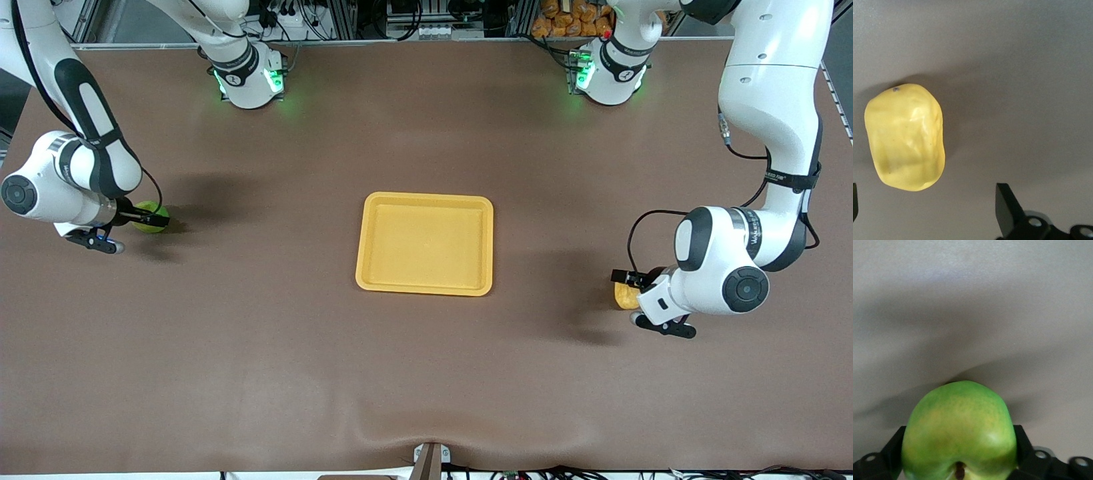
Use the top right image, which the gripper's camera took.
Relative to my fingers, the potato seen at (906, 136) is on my left.
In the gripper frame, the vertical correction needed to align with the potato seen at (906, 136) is 44 millimetres up.
